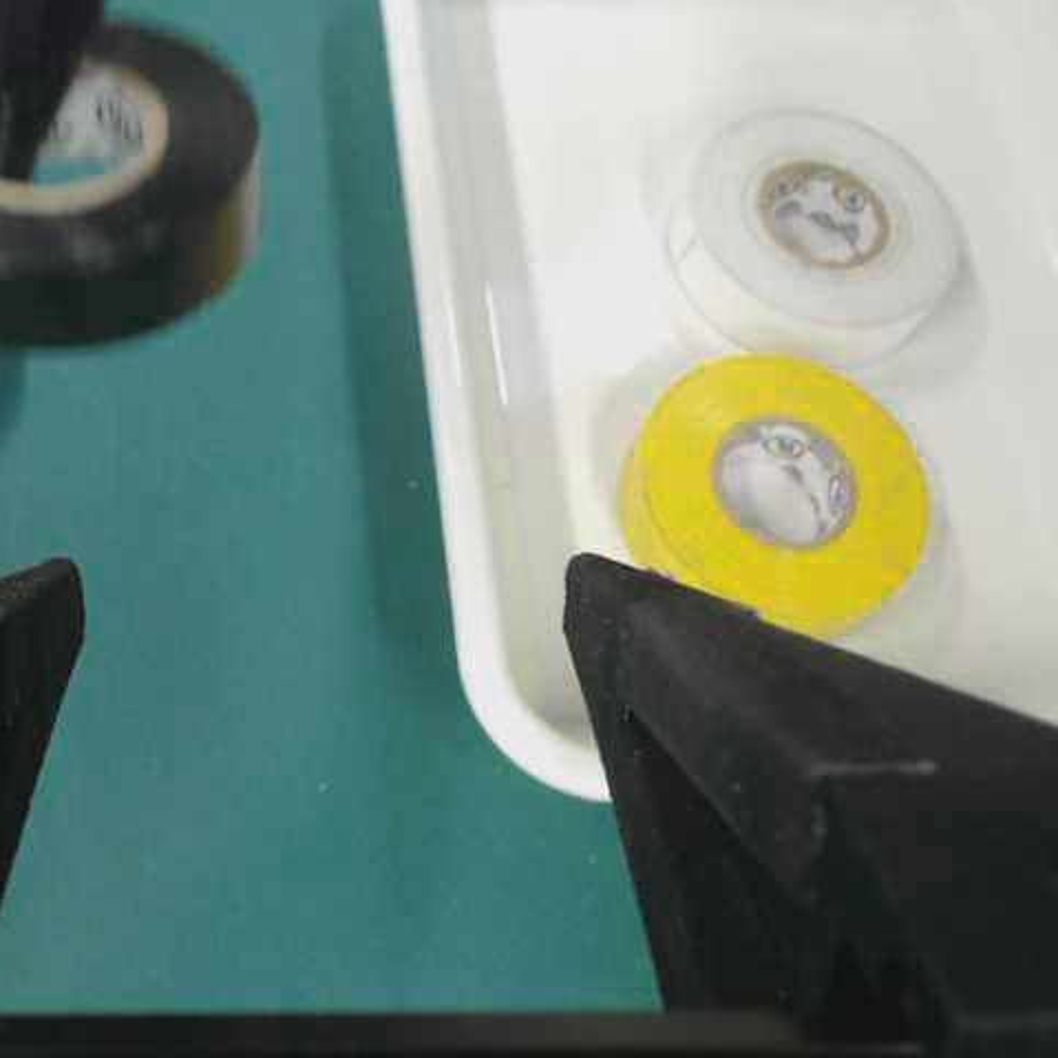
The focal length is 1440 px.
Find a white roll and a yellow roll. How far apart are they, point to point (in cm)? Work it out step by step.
White roll: at (816, 219), depth ~ 39.6 cm
Yellow roll: at (776, 495), depth ~ 36.1 cm
Difference across the image ~ 8.1 cm
Depth difference = 39.6 - 36.1 = 3.5 cm
Straight-line distance = sqrt(difference across the image**2 + depth difference**2) = sqrt(8.1**2 + 3.5**2) = 8.8 cm
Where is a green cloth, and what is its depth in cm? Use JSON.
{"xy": [266, 663], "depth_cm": 33.7}
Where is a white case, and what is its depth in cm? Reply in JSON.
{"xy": [473, 440], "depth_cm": 32.8}
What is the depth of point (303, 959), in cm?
30.9
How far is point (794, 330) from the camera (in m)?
0.38
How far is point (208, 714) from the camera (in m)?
0.33
